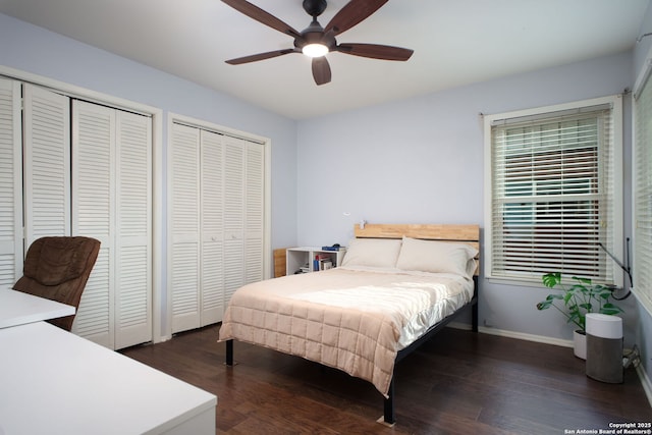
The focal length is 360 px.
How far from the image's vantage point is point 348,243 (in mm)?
4637

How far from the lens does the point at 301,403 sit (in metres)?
2.30

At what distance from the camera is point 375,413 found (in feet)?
7.15

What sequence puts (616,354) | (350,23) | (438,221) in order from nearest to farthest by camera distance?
(350,23) < (616,354) < (438,221)

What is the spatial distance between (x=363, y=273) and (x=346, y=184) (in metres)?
1.49

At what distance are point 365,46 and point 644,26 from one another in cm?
206

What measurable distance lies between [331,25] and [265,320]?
2024 millimetres

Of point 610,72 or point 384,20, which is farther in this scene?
point 610,72

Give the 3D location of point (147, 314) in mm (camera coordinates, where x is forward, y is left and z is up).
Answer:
(3436, 1720, -931)

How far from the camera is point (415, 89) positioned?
4.00 meters

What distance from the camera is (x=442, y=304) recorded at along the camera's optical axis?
2791 millimetres

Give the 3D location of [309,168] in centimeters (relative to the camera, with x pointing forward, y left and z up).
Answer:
(518, 24, 71)

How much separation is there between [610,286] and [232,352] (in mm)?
3318

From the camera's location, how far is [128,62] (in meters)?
3.29

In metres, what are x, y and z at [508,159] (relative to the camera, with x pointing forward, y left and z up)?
(3.71, -1.90, 0.60)

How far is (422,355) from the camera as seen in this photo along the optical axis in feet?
10.3

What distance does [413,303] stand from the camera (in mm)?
2439

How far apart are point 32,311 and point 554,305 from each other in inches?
153

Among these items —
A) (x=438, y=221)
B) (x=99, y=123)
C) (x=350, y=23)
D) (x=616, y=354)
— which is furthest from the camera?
(x=438, y=221)

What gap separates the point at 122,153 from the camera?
328cm

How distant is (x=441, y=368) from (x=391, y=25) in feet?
8.79

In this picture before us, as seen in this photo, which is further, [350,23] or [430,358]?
[430,358]

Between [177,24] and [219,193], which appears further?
[219,193]
